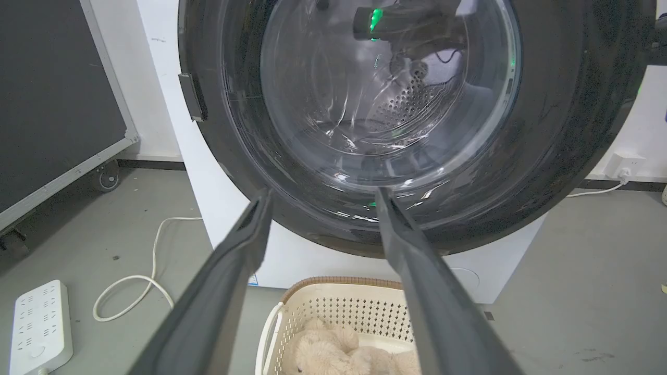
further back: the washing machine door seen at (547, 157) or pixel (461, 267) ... pixel (461, 267)
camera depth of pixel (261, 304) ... 22.9 inches
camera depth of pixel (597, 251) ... 27.4 inches
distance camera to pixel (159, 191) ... 39.1 inches
